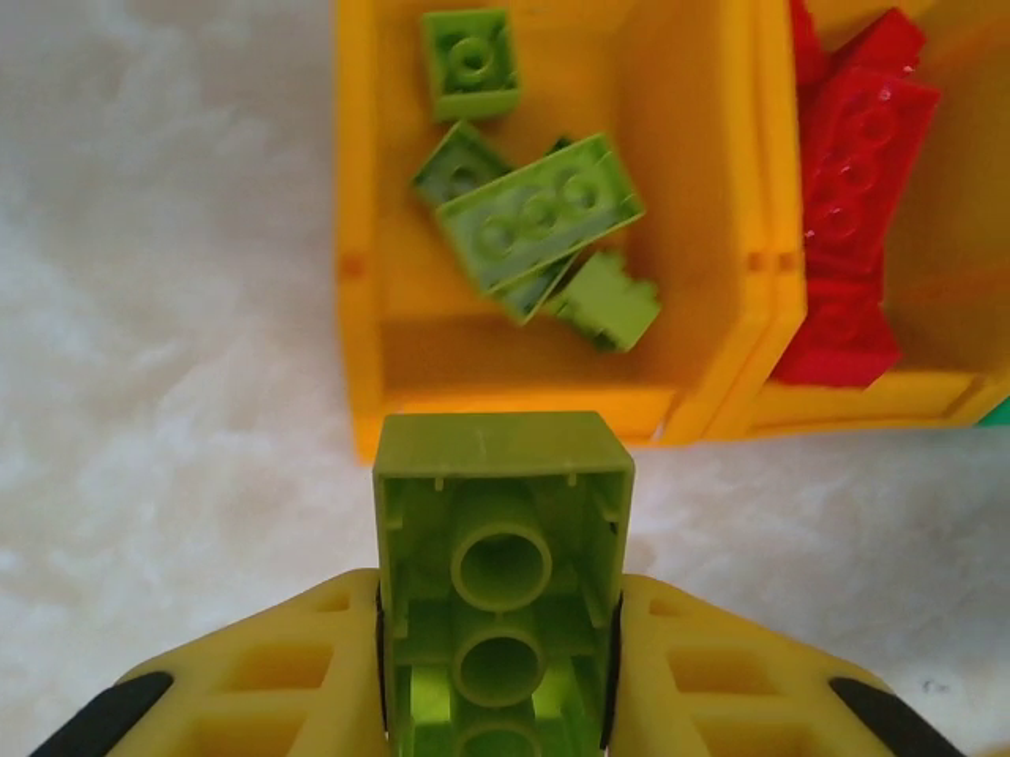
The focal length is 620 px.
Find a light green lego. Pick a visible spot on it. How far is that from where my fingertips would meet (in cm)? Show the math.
Where the fingertips would meet: at (499, 610), depth ≈ 9.4 cm
Light green lego: at (502, 508), depth ≈ 7.9 cm
Ahead = object depth - fingertip depth = 7.9 - 9.4 = -1.5 cm
Right of the fingertips ≈ 0.0 cm
Down from the fingertips ≈ -1.8 cm
Distance = √(ahead² + right² + down²) = √((-1.5)² + 0.0² + (-1.8)²) = 2.3 cm
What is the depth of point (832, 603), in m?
0.266
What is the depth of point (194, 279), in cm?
22.3
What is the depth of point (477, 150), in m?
0.229
